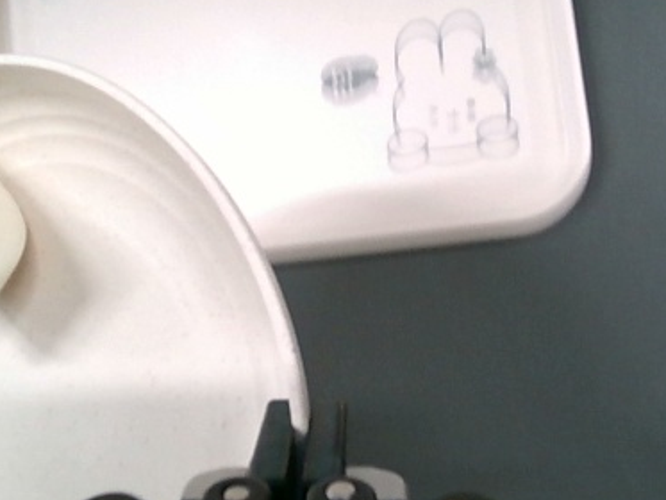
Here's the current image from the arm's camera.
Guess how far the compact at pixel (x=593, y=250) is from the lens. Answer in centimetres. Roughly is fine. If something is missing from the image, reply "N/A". N/A
Any tray in view? Yes
camera to the point at (x=406, y=4) distance pls
Answer in centimetres. Roughly is fine. 31
